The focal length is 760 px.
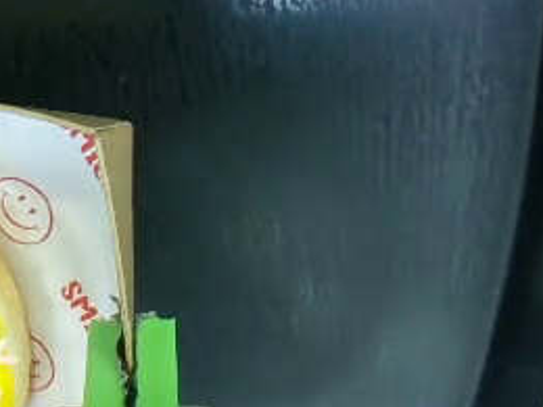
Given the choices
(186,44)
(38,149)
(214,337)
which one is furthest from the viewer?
(214,337)

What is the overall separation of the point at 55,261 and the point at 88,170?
0.074 ft

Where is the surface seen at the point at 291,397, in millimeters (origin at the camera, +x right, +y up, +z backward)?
(8, -69, -264)

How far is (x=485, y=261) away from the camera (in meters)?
0.246

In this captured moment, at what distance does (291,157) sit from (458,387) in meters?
0.119

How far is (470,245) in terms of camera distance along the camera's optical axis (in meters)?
0.242

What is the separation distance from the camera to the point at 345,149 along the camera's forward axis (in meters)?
0.218

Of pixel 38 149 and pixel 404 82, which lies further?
pixel 404 82

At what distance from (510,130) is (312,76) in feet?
0.215

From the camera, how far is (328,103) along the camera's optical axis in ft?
0.689

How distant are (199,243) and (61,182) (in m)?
0.084

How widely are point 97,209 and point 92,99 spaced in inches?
2.35

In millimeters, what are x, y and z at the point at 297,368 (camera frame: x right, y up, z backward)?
(10, -56, -257)

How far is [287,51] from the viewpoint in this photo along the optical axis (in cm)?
20.1

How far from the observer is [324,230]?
23.0cm

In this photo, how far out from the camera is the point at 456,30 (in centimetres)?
20.5

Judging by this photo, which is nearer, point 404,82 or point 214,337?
point 404,82

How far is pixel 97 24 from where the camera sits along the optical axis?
18.9 cm

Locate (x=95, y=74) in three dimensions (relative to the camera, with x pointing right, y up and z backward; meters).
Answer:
(-0.047, 0.035, -0.196)

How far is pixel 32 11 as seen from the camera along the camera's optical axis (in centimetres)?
18.5

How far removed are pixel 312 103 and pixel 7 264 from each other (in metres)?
0.096

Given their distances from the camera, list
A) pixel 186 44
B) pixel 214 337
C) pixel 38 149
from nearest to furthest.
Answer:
pixel 38 149
pixel 186 44
pixel 214 337
